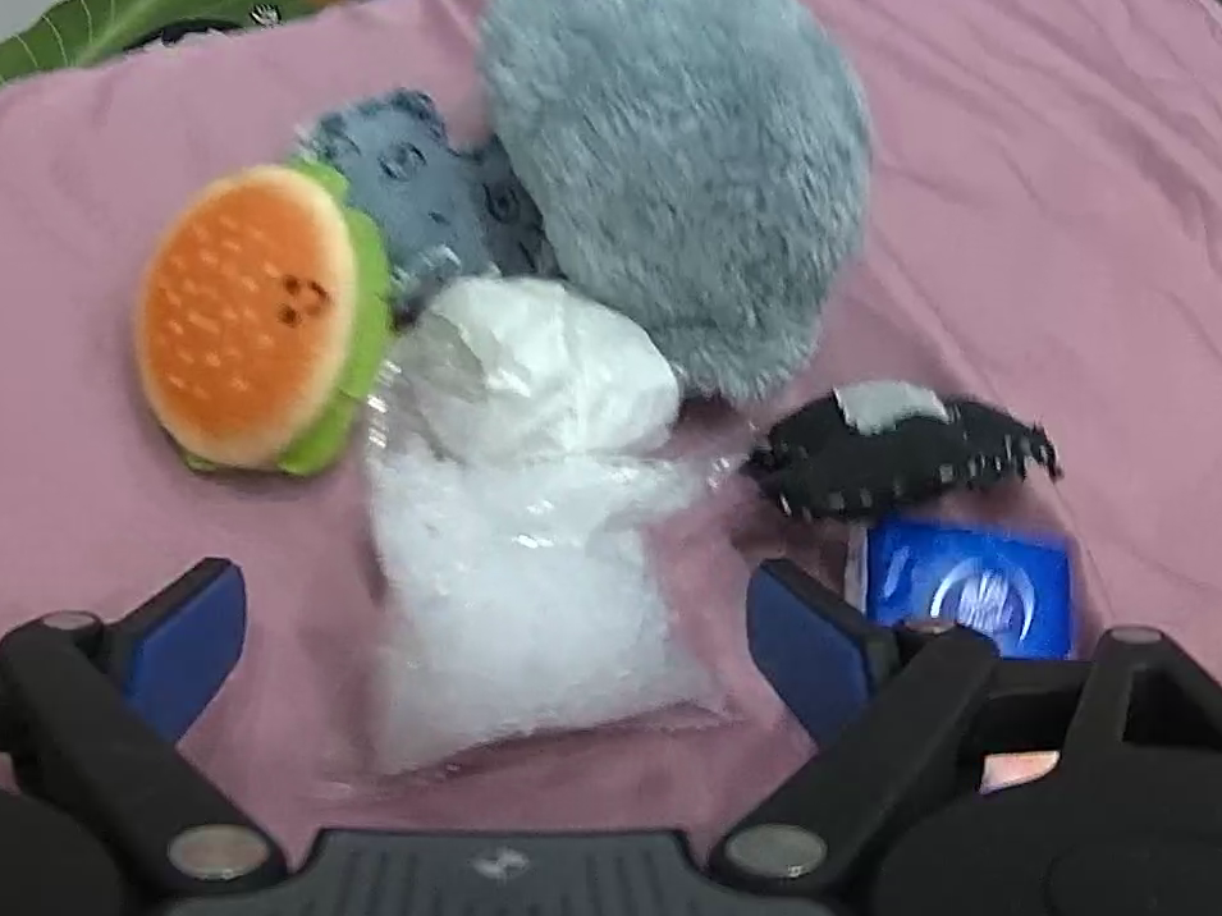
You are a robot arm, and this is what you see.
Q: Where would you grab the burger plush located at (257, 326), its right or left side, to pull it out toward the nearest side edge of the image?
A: Left.
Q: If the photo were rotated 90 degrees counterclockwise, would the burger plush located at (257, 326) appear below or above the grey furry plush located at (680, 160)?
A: Below.
